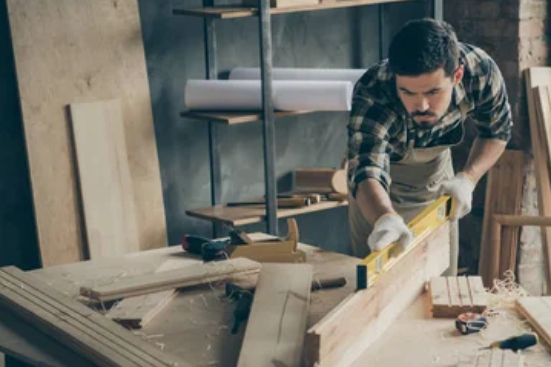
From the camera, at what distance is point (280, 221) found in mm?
5507

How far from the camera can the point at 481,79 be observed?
3.96m

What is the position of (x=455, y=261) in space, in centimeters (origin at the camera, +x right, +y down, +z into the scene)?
(63, 27, 417)

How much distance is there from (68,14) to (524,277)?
2361mm

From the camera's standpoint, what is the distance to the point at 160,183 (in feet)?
16.9

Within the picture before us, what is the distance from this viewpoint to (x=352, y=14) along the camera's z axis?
18.5 feet

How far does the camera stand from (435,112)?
3599 mm

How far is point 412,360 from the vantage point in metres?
2.98

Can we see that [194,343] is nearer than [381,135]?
Yes

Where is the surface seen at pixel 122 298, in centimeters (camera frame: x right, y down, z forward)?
(-45, 33, 350)

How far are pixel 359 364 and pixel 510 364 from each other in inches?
14.7

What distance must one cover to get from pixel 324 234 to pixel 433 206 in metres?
2.17

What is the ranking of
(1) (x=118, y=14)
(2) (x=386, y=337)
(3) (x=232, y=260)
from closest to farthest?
(2) (x=386, y=337) → (3) (x=232, y=260) → (1) (x=118, y=14)

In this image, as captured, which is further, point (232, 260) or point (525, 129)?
point (525, 129)

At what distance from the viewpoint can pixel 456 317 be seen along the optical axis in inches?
129

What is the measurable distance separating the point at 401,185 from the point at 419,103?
77cm

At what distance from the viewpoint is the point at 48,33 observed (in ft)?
15.6

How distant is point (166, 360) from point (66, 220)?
2.00m

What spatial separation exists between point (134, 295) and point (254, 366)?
0.76 meters

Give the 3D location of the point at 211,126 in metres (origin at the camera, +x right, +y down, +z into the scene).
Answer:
(-0.27, -0.24, 5.09)

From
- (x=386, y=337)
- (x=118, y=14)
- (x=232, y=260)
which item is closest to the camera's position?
(x=386, y=337)

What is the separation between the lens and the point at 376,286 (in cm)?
310

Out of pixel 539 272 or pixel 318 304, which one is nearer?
pixel 318 304
